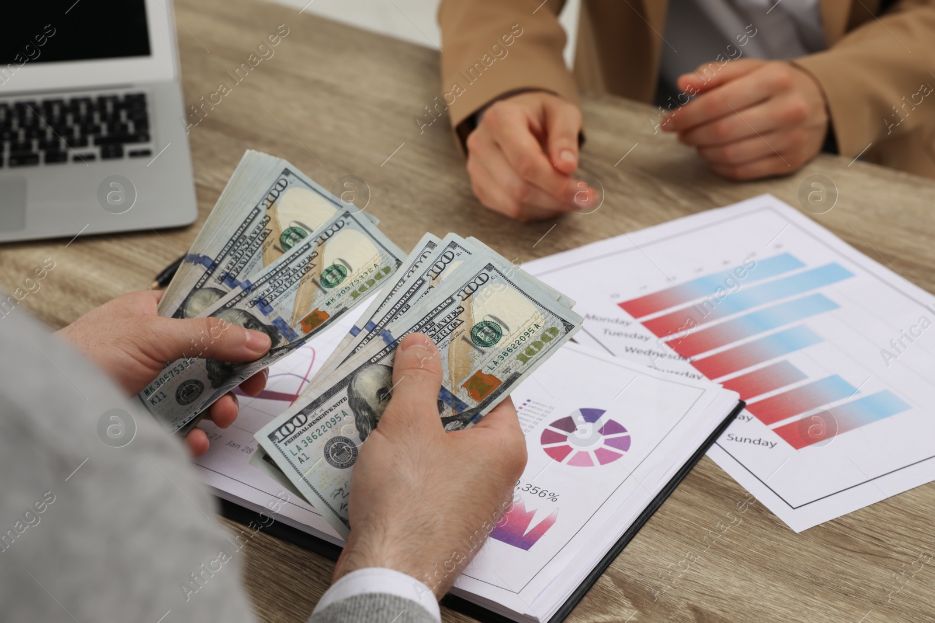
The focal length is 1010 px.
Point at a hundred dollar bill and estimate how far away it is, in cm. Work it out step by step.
Pixel: (470, 361)
Edge pixels: (283, 468), (546, 291)
Apparent span = √((546 - 283)² + (468 - 291)²) = 317 px
Physical span ≈ 14.5 cm
Distance from the camera = focal length × physical span / apparent span = 1010 × 14.5 / 317 = 46.2 cm
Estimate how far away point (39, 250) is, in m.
0.60
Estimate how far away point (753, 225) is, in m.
0.63
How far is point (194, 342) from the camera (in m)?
0.46
